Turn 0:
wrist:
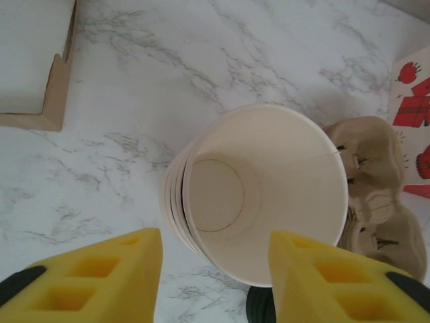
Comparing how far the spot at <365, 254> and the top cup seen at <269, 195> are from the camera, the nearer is the top cup seen at <269, 195>.
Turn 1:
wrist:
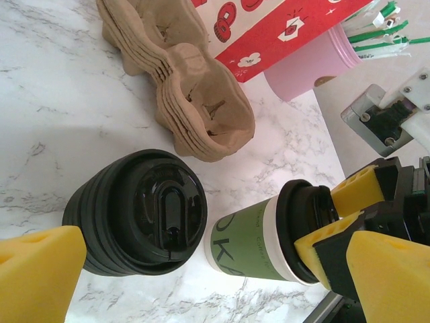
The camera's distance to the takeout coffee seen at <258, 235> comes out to 23 cm.
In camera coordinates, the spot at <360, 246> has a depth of 9 cm.
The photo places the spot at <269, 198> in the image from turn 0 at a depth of 20 cm.
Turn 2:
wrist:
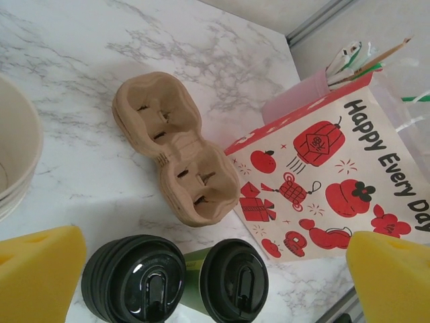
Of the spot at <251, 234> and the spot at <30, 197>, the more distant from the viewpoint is the spot at <251, 234>.
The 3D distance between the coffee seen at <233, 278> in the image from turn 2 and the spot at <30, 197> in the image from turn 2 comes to 24 cm.
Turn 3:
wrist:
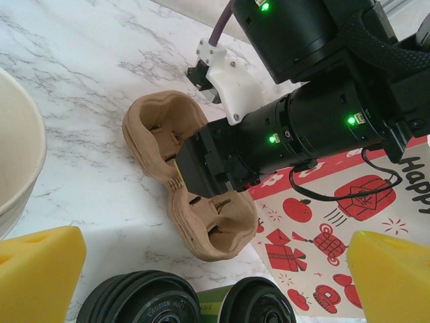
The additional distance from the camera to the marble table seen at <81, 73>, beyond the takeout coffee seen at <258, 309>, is 11 cm.
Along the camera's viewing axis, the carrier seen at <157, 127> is 35 cm out.
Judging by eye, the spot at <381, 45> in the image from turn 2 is 67 cm from the camera.
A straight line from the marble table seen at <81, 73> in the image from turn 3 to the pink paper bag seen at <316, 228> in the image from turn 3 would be 37 cm long.
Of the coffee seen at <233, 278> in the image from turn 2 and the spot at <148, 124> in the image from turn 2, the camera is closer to the coffee seen at <233, 278> in the image from turn 2.
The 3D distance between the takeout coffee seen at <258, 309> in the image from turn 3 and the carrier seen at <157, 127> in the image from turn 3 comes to 24 cm.
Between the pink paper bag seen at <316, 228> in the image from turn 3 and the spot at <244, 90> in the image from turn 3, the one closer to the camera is the spot at <244, 90> in the image from turn 3.
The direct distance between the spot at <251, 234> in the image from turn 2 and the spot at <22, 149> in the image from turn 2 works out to 38 cm.
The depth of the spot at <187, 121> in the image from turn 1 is 25 cm.
